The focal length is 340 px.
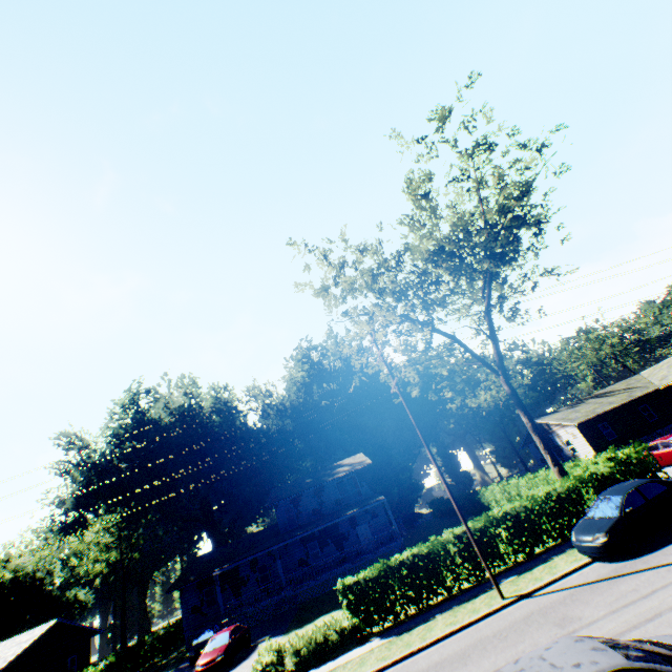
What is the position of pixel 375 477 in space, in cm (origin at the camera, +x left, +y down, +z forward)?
(-616, 2208, 5253)

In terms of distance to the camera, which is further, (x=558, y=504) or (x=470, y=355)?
(x=470, y=355)

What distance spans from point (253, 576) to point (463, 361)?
27.4m

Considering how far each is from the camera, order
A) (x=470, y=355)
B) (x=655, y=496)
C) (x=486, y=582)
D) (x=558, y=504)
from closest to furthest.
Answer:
(x=655, y=496), (x=486, y=582), (x=558, y=504), (x=470, y=355)

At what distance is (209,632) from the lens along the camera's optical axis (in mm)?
26328

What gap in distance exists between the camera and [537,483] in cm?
2634

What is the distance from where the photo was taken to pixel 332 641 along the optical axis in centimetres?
1404

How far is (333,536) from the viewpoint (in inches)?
1278

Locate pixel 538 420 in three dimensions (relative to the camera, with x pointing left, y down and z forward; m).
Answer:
(-22.58, 9.44, 37.53)

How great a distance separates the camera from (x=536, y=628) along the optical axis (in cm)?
945

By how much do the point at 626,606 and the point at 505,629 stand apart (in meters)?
3.38

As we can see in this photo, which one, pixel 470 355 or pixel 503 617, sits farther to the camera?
pixel 470 355

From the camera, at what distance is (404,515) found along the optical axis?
48.0 metres

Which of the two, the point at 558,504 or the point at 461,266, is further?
the point at 461,266

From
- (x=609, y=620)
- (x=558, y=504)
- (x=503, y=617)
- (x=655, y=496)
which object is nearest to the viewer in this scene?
(x=609, y=620)

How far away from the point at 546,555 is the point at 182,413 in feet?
151

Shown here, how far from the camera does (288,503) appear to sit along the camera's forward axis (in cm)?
3400

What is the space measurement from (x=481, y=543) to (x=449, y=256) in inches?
584

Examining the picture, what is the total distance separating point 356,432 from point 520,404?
36494 millimetres

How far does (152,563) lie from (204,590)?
50.1m

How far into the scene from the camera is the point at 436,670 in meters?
9.55

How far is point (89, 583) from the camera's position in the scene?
6694cm

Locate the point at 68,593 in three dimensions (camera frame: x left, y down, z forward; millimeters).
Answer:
(40710, 39270, 51188)
